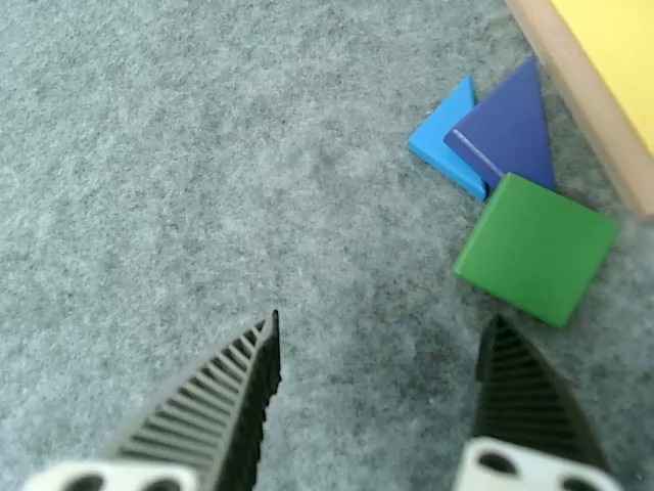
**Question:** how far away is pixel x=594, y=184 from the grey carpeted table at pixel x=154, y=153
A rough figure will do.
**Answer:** Somewhere around 16 centimeters.

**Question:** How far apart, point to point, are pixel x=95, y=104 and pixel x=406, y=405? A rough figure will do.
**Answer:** Roughly 19 centimeters in a straight line.

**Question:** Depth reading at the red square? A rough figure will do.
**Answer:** I can't see the red square here.

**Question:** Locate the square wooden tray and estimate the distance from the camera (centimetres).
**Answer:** x=588, y=114, 14 centimeters

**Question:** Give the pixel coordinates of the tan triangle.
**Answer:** No tan triangle in view, so I can't say.

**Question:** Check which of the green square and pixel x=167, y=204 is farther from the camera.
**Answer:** It's pixel x=167, y=204.

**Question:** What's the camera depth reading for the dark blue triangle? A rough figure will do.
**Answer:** About 14 centimeters.

